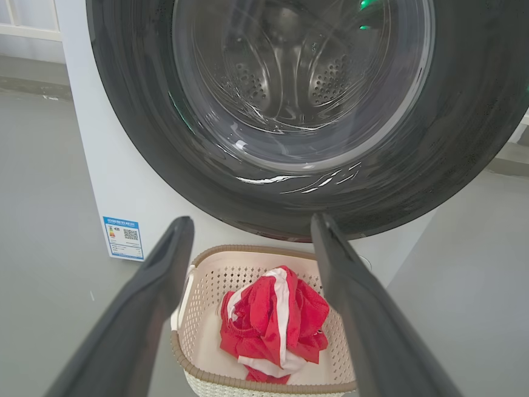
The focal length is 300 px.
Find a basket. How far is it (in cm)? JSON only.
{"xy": [230, 265], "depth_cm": 55.8}
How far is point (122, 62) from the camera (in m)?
0.362
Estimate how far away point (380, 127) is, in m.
0.413
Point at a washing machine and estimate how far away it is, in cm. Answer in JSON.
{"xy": [301, 88], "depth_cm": 43.7}
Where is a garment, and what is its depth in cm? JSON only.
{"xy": [274, 311], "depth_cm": 44.4}
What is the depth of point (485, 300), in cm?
72.8
